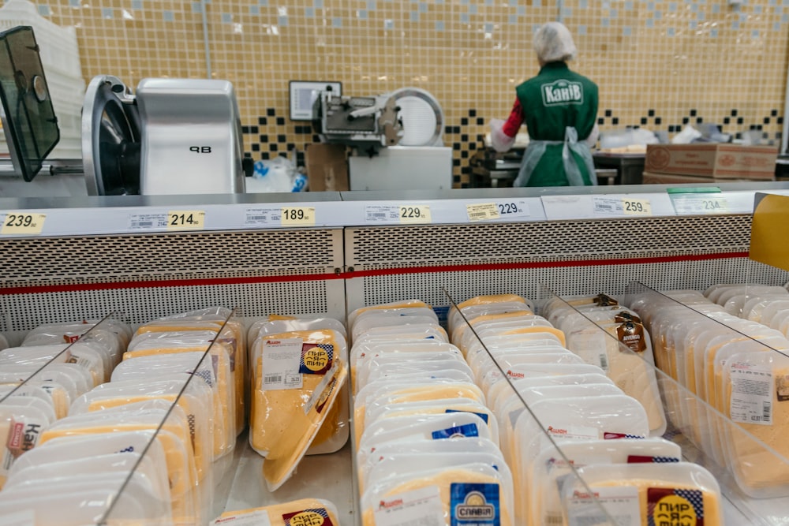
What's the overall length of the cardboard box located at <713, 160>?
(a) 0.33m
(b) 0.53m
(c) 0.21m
(b) 0.53m
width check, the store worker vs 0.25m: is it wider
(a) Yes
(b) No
(a) Yes
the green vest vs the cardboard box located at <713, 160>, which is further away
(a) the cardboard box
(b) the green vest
(b) the green vest
